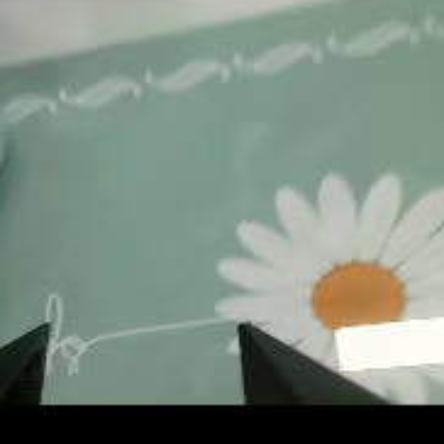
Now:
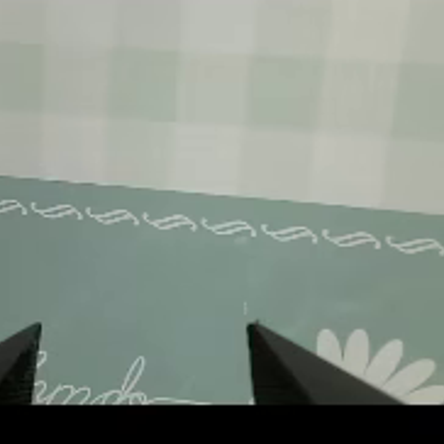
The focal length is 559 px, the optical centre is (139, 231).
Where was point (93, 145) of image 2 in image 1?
out of view
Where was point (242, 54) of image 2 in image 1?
out of view
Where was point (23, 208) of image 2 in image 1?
out of view
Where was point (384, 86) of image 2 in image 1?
out of view
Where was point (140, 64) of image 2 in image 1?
out of view
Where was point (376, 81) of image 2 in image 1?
out of view
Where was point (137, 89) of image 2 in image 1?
out of view
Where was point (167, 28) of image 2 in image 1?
out of view
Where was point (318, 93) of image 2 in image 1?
out of view
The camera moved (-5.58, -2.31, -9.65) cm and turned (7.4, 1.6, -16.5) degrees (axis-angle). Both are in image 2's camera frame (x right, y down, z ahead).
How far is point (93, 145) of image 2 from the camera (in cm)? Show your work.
Match in image 1: out of view, so can't triangulate
Depth ~ 33.5 cm
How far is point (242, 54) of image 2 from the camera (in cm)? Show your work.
Match in image 1: out of view, so can't triangulate
Depth ~ 31.3 cm
